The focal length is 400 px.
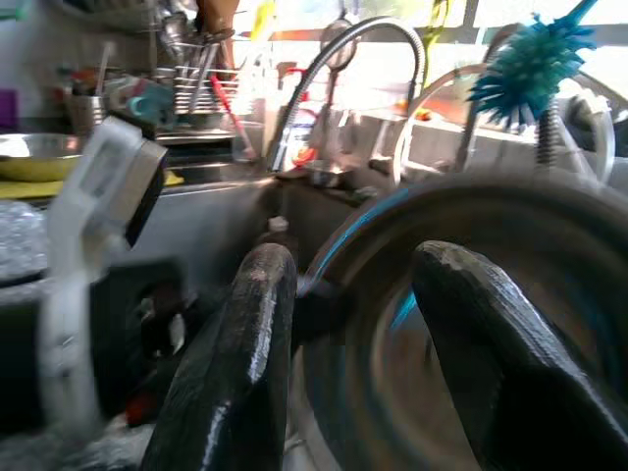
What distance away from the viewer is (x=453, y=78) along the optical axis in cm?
48.3

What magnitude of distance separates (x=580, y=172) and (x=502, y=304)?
39.5 centimetres

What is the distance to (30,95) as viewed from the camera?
80.5 centimetres

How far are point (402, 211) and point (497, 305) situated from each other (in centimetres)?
7.9

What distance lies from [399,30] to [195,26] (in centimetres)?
40.1

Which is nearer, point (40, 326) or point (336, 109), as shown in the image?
point (40, 326)

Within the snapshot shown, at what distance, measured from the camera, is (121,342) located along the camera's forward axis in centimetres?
13.7

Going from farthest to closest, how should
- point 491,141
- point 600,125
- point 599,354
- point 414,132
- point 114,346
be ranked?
1. point 414,132
2. point 491,141
3. point 600,125
4. point 114,346
5. point 599,354

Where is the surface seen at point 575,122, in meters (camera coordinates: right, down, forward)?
(0.302, -0.125, 0.444)

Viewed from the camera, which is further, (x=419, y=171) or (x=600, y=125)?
(x=419, y=171)

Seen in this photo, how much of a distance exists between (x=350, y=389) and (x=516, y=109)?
0.26 meters

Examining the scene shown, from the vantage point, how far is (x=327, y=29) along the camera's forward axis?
0.66m

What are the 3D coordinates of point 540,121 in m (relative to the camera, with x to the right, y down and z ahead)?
(0.178, -0.086, 0.303)

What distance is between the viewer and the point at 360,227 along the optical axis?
0.480ft

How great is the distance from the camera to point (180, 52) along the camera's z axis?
0.72 metres

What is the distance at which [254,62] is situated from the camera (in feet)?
2.67

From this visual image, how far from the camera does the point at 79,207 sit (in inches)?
5.37
